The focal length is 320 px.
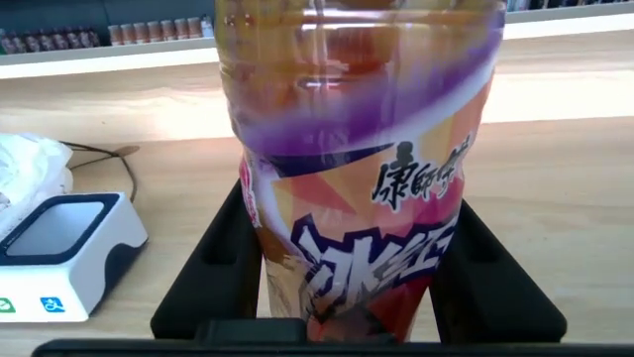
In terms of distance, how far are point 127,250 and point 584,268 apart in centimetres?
43.6

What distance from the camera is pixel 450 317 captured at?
0.081m

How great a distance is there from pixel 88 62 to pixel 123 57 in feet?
0.180

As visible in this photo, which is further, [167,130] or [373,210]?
[167,130]

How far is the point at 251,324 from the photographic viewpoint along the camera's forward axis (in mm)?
61

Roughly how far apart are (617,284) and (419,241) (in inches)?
12.66

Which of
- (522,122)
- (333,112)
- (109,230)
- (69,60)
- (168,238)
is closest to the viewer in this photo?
(333,112)

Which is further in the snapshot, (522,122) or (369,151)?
(522,122)

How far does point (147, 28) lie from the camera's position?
5.648ft

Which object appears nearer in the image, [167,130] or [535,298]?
[535,298]

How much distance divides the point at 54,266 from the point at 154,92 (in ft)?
1.301

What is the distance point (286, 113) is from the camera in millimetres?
62

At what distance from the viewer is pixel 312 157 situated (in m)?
0.065

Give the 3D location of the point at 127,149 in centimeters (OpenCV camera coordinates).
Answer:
(-34.8, -5.1, 60.6)

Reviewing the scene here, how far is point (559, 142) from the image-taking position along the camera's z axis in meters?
0.482

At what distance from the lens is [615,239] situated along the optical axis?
1.055ft

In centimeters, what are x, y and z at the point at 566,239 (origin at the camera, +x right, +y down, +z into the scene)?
(25.2, 6.3, 32.7)

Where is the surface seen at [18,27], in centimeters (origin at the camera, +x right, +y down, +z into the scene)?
(-155.5, -78.1, 171.9)

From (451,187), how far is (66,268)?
11.94 inches

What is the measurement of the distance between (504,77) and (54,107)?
2.609 ft

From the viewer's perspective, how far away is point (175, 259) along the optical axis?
347 millimetres

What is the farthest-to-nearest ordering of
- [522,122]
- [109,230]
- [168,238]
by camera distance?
[522,122]
[168,238]
[109,230]

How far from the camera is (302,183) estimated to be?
6.9 centimetres
